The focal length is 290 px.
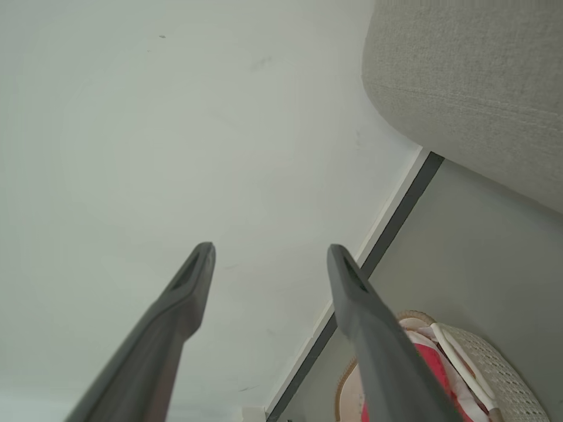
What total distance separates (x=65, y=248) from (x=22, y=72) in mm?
337

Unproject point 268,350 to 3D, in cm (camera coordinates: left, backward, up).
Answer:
(4.1, -83.1, -42.2)

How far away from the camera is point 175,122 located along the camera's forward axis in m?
0.52

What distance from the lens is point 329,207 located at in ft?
2.12

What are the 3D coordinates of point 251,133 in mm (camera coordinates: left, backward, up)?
(58, -548, 146)

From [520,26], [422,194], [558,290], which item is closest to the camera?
[520,26]

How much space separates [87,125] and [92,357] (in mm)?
633

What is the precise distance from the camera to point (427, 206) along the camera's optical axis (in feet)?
2.11

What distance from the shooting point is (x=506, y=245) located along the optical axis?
46.4 centimetres

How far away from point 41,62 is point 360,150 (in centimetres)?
57.5

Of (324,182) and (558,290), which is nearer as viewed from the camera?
(558,290)

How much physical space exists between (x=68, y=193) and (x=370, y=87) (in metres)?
0.56

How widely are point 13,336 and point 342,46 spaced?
100.1 cm

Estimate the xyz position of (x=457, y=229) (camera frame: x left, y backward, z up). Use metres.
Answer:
(-0.344, -0.559, -0.036)

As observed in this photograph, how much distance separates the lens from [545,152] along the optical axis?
17.1 centimetres

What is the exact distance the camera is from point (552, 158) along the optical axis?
0.555 feet

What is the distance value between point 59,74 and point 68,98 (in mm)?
37

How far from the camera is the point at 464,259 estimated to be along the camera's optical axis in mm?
527

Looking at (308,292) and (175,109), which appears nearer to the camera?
(175,109)

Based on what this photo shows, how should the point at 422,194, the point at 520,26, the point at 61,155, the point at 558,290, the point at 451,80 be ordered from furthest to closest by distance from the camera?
the point at 422,194
the point at 61,155
the point at 558,290
the point at 451,80
the point at 520,26

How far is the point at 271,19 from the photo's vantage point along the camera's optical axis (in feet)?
1.56

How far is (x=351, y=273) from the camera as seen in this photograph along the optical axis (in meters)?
0.09

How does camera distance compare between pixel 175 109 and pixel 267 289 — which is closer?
pixel 175 109
